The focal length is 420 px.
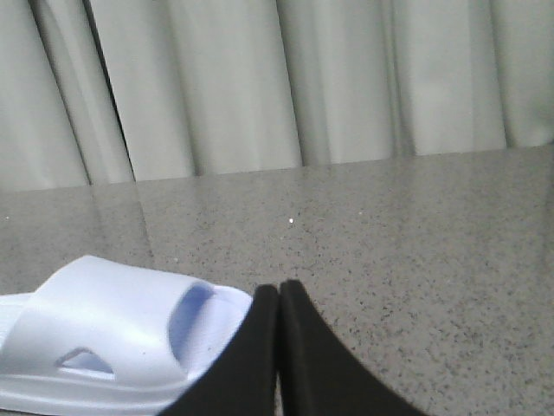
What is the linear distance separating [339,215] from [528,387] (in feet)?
0.829

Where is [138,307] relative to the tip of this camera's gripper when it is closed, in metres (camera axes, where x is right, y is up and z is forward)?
(-0.080, -0.029, 0.123)

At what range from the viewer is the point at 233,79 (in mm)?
613

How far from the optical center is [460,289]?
11.72 inches

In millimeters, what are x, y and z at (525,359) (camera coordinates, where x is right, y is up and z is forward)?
(132, -87, 231)

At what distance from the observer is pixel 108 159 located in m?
0.656

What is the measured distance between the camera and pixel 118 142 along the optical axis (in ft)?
2.125

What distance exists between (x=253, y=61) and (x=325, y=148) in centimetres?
16.2

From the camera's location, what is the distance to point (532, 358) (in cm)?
23.1

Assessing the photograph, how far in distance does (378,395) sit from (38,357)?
21.6 centimetres

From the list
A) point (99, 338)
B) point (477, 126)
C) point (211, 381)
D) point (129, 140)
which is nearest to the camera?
point (211, 381)

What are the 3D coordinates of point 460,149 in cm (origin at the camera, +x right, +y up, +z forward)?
(25.5, 7.0, 60.5)

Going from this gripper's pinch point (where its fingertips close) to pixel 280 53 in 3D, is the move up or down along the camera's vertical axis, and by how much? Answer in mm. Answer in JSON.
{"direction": "up", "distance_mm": 233}

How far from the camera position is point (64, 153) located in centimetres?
66.0

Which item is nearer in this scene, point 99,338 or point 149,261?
point 99,338

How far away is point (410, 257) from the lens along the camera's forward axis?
1.134ft

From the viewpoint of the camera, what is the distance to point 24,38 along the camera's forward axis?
1.971ft

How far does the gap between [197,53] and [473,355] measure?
53.0cm

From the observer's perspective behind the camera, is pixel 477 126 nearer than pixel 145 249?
No

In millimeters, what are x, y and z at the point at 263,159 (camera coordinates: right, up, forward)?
(-25, 60, 638)

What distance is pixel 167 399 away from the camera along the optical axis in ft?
0.707

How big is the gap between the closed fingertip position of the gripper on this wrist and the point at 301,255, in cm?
25.6

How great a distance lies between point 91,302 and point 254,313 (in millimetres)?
177

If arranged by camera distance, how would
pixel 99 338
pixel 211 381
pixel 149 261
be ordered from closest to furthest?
1. pixel 211 381
2. pixel 99 338
3. pixel 149 261

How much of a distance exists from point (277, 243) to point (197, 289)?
133 millimetres

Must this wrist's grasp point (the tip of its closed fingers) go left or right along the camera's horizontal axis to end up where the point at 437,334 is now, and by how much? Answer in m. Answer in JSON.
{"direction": "right", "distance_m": 0.094}

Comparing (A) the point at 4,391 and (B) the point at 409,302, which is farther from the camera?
(B) the point at 409,302
